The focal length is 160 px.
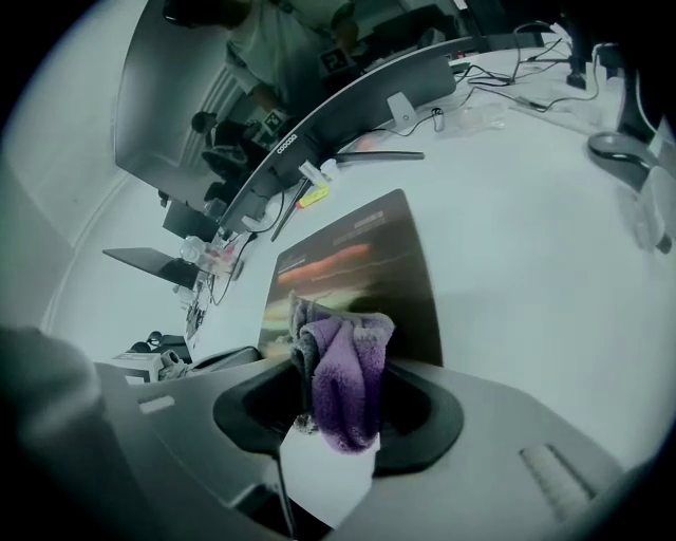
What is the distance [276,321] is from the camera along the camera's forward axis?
211mm

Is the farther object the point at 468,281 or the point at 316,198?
the point at 316,198

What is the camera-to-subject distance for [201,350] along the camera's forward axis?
489 millimetres

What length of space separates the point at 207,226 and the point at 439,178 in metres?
1.180

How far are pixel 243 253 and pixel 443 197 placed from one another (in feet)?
1.860

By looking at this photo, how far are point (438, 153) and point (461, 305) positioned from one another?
0.181 metres

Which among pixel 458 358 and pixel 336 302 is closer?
pixel 458 358

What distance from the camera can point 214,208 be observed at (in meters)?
0.399

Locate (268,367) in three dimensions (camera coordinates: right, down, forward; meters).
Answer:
(-0.038, 0.051, 0.076)

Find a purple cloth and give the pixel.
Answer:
(345, 373)

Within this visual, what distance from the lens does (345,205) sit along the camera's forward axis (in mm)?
218

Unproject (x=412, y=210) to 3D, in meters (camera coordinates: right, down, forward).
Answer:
(0.073, -0.062, 0.142)

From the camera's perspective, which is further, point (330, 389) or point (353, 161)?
point (353, 161)

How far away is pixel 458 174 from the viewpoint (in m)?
0.121

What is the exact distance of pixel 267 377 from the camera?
65mm

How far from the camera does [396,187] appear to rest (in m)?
0.169

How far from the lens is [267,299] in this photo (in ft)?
0.827

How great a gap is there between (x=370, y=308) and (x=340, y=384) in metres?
0.070
